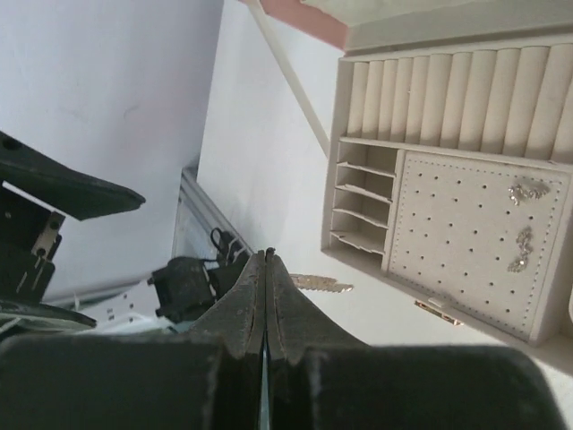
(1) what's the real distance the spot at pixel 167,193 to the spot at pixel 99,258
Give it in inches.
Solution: ~8.1in.
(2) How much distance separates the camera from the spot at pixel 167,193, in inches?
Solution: ~32.2in.
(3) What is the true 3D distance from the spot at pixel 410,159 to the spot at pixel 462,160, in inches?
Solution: ~1.5in.
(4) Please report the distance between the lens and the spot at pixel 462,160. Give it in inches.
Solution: ~9.7in.
